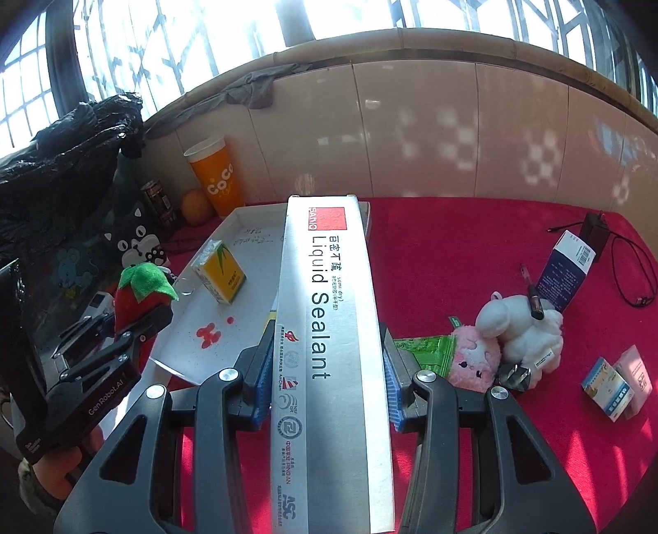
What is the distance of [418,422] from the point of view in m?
0.066

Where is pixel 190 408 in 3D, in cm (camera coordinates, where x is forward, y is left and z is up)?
(6.5, 4.5, -4.6)

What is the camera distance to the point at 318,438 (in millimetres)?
71

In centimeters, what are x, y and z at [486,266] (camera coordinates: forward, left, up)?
(28.5, -21.1, 0.3)

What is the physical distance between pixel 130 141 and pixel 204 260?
1.434ft

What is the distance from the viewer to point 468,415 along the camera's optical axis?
0.063 meters

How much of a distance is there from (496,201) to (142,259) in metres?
0.717

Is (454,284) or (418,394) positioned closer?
(418,394)

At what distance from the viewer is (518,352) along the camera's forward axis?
166 millimetres

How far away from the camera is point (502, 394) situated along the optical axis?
6.3 centimetres

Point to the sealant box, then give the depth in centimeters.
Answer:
[329, 329], 10.1 centimeters

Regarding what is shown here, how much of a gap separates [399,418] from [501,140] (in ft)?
1.497

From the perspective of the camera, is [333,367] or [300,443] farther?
[333,367]

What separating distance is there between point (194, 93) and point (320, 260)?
1.689ft

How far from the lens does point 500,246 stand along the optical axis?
30.3 cm

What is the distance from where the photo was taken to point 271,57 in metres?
0.322

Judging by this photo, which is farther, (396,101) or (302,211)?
(396,101)

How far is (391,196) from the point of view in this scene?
45.1 centimetres

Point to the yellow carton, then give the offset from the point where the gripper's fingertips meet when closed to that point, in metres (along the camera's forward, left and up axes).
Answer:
[219, 279], offset (0.171, 0.135, 0.022)
